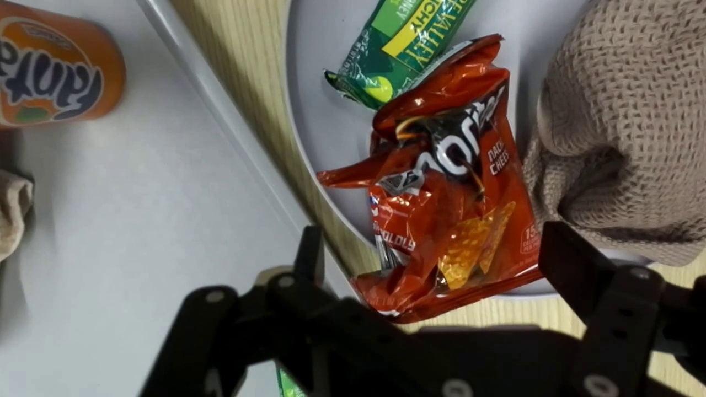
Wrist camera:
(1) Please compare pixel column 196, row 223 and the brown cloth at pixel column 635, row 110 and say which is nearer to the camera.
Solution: brown cloth at pixel column 635, row 110
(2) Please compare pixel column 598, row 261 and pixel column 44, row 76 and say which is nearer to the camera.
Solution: pixel column 598, row 261
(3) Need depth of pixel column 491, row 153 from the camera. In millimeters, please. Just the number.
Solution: 185
